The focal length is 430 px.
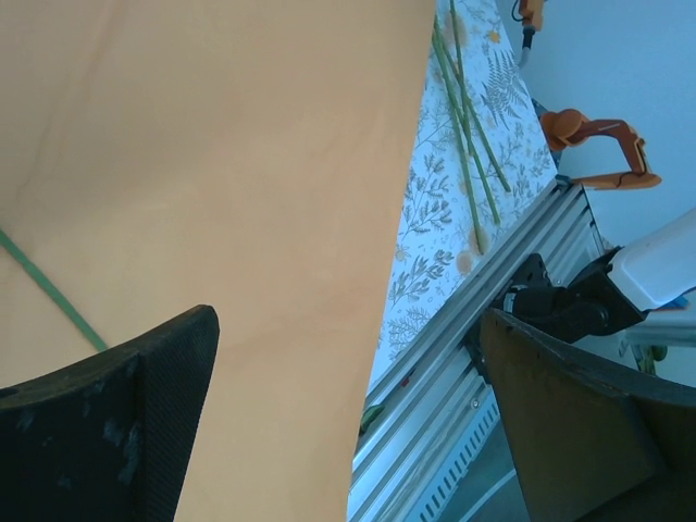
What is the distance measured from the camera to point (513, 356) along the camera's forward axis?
0.117m

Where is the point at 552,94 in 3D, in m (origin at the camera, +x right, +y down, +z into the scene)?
(0.331, -0.265, 0.667)

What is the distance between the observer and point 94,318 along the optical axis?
0.258 m

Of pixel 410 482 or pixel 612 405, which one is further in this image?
pixel 410 482

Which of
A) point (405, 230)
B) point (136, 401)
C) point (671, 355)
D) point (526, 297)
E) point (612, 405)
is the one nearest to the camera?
point (612, 405)

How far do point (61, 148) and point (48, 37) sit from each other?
6.8cm

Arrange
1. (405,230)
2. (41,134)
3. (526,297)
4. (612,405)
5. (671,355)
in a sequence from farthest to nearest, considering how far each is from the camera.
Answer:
1. (671,355)
2. (526,297)
3. (405,230)
4. (41,134)
5. (612,405)

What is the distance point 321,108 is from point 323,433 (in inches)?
11.07

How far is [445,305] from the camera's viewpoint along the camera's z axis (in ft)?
1.525

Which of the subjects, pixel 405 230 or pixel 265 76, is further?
pixel 405 230

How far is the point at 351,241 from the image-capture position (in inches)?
15.30

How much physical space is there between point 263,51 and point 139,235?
18.4 centimetres

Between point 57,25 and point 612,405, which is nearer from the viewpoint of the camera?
point 612,405

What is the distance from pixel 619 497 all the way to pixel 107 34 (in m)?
0.344

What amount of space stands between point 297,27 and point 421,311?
0.291 metres

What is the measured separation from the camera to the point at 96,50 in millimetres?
271

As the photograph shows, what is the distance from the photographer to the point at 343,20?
0.407 metres

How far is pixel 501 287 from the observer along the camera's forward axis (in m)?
0.533

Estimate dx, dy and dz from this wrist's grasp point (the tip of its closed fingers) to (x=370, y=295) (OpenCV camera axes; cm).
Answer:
(2.3, 1.2, 24.7)

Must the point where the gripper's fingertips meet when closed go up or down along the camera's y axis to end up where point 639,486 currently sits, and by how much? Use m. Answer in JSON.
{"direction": "down", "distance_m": 0.017}

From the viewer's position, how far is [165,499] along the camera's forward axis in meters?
0.109

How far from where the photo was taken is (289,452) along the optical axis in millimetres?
331

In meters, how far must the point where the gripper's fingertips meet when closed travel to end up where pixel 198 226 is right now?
0.191

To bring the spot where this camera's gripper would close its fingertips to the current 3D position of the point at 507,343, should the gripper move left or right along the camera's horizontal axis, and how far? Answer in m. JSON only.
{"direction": "right", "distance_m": 0.046}

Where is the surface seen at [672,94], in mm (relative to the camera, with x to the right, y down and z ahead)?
(444, -227, 570)

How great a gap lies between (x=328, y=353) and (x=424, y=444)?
15.2 cm

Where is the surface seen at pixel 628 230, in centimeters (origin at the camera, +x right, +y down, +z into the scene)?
(47.0, -5.3, 69.9)
